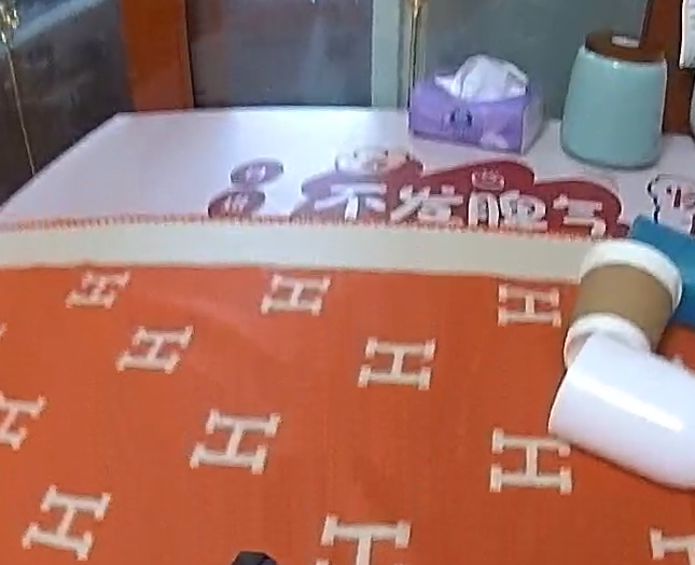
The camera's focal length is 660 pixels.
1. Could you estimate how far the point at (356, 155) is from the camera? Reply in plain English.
About 73.5 cm from the camera.
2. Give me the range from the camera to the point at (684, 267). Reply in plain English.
Roughly 43.2 cm from the viewpoint.
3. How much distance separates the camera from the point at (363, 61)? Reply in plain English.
The camera is 88.4 cm from the point at (363, 61).
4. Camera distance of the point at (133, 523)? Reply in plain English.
34.8 cm, roughly.
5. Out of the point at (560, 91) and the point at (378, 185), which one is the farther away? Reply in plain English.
The point at (560, 91) sits farther back.
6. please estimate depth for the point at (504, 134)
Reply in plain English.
The point at (504, 134) sits about 72.2 cm away.
